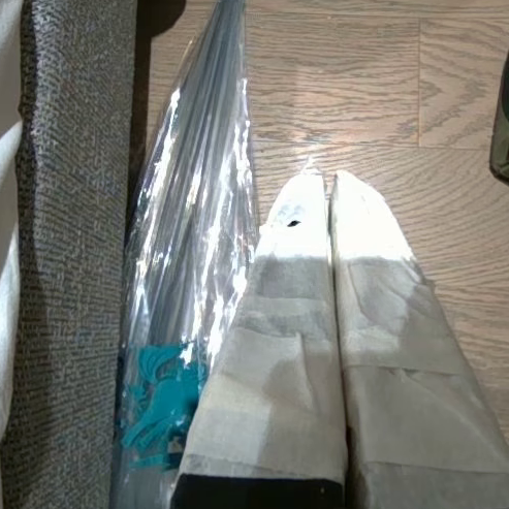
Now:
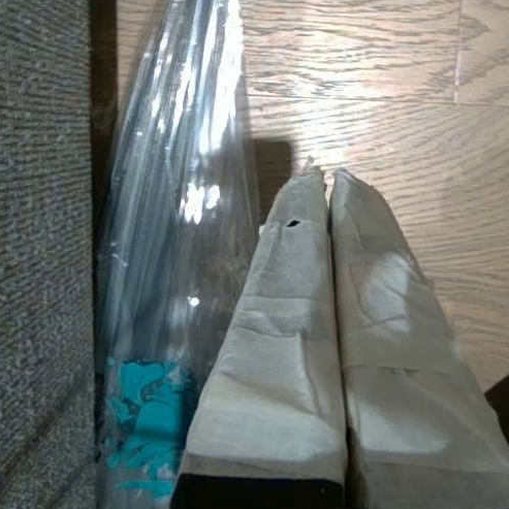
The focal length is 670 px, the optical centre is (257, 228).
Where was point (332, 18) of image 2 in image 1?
[319, 82]
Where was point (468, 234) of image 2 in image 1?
[438, 254]
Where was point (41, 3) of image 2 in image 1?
[110, 16]
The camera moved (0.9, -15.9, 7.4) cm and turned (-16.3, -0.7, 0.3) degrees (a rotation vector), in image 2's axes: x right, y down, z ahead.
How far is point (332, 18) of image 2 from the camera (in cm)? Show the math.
In image 1: (319, 82)
Lens distortion: small
Corrected for the turn = (319, 82) rotated by (16.3, 0.7, -0.3) degrees = (333, -138)
Parallax in y = -138 − 18 = -156 px
Pixels from centre = -138 − 228 = -366 px
Depth = (focal length × move down − pixels from centre × move ahead) / parallax = (670 × (-15.9) − (-366) × 7.4) / (-156) = (-10653 − (-2708.4)) / (-156) = -7944.6 / (-156) = 50.9 cm
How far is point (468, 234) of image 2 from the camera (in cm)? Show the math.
In image 1: (438, 254)
Lens distortion: small
Corrected for the turn = (438, 254) rotated by (16.3, 0.7, -0.3) degrees = (452, 59)
Parallax in y = 59 − 234 = -175 px
Pixels from centre = 59 − 228 = -169 px
Depth = (focal length × move down − pixels from centre × move ahead) / parallax = (670 × (-15.9) − (-169) × 7.4) / (-175) = (-10653 − (-1250.6)) / (-175) = -9402.4 / (-175) = 53.7 cm
